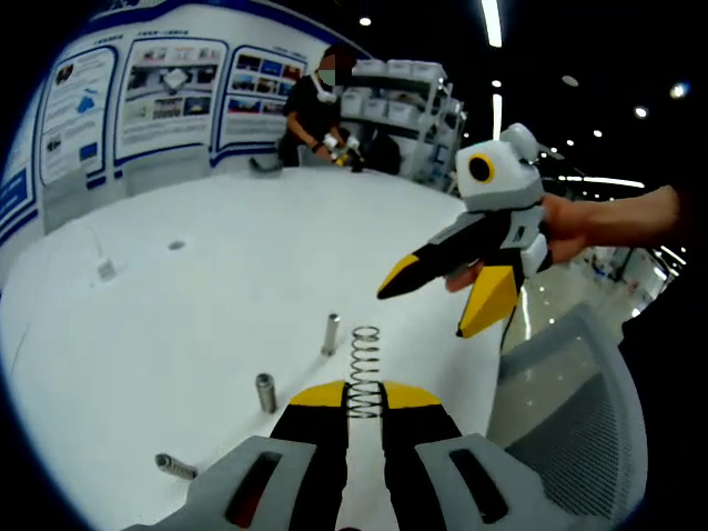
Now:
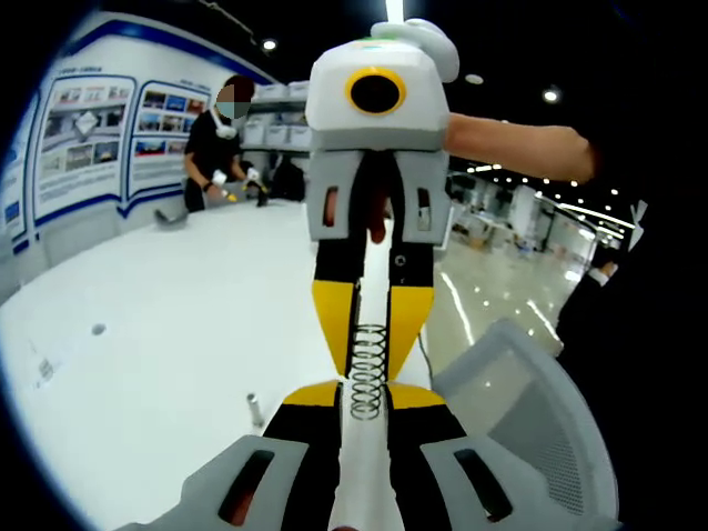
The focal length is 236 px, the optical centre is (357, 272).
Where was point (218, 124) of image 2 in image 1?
[318, 89]
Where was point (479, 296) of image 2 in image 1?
[548, 308]
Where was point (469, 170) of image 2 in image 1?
[561, 178]
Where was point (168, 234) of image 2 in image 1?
[260, 181]
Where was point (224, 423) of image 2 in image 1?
[293, 343]
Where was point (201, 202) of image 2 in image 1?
[296, 160]
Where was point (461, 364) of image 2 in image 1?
[533, 343]
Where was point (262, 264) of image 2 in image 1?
[356, 218]
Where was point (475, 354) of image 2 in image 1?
[548, 335]
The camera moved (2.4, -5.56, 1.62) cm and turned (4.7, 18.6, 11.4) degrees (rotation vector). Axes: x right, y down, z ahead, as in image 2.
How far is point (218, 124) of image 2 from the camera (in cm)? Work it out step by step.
In image 1: (318, 89)
Lens distortion: too large to triangulate
Depth ≈ 103.5 cm
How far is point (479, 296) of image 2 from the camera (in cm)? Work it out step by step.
In image 1: (548, 308)
Lens distortion: too large to triangulate
Depth ≈ 292.8 cm
